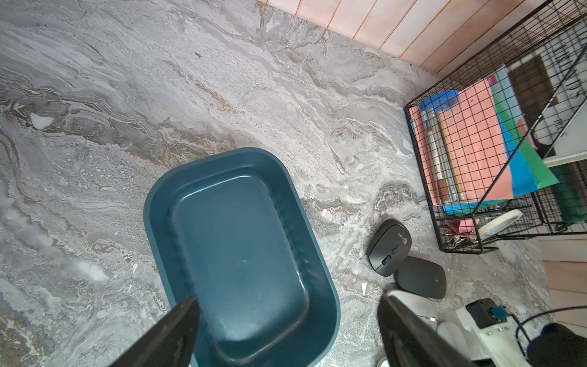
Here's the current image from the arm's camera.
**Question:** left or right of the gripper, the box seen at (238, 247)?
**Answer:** Left for the box.

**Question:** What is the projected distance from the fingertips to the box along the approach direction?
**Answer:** The box is 0.155 m ahead.

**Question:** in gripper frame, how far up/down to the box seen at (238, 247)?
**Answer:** Shift 0.109 m down.

